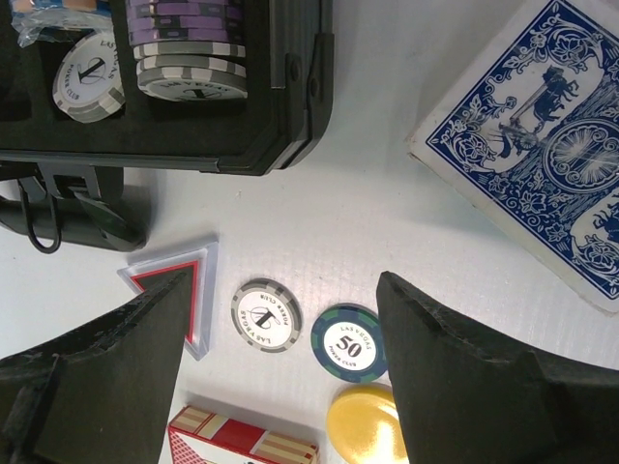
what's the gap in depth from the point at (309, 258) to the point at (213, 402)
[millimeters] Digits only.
53
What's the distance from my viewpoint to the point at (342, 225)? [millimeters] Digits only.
187
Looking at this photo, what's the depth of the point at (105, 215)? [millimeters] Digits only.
200
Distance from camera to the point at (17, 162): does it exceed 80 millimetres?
Yes
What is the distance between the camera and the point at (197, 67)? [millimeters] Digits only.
121
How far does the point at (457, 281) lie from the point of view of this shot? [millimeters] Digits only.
175
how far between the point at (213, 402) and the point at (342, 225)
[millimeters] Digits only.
145
